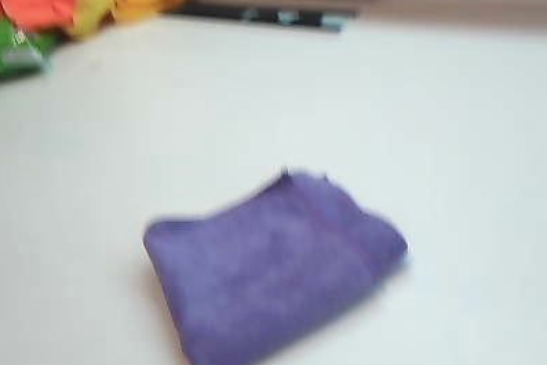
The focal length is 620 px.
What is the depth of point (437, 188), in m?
0.50
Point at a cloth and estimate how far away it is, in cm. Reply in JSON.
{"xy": [267, 259], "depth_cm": 46.4}
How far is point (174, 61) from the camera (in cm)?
83.8
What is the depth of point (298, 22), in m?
0.84
